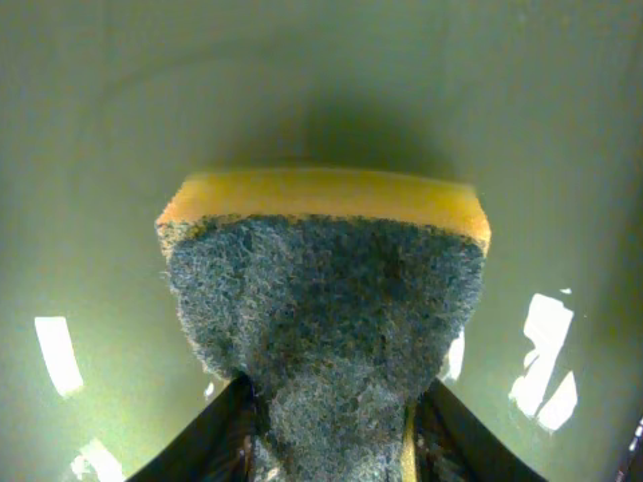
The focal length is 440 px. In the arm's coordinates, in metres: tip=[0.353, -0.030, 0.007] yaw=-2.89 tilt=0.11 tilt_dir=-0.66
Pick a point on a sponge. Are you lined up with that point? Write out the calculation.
Sponge: at (326, 259)
Going straight down, the gripper lands at: (332, 395)
Error right in the image ≈ 0.000 m
Error up in the image ≈ 0.038 m
Image right, in the arm's axes = (cos(yaw), sin(yaw)) = (cos(-2.89), sin(-2.89)) = (-0.969, -0.249)
Image up, in the arm's axes = (-sin(yaw), cos(yaw)) = (0.249, -0.969)
Move = error right × image right + error up × image up = 0.000 × (-0.969, -0.249) + 0.038 × (0.249, -0.969) = (0.009, -0.037) m
New position = tip + move = (0.353, -0.030) + (0.009, -0.037) = (0.362, -0.067) m
Distance to move = √(0.009² + (-0.037)²) = 0.038 m
Lined up (within 0.02 m)? 0.038 ≥ 0.02, so no
